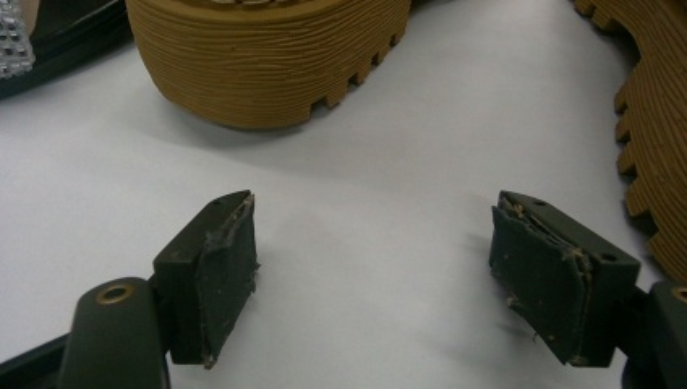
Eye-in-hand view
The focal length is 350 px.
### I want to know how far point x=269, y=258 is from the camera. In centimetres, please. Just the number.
10.7

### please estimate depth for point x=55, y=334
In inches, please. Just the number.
3.7

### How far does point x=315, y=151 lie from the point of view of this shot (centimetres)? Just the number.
13.1

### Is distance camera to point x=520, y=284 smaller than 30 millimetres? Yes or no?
no

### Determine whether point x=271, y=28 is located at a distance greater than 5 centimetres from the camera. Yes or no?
yes

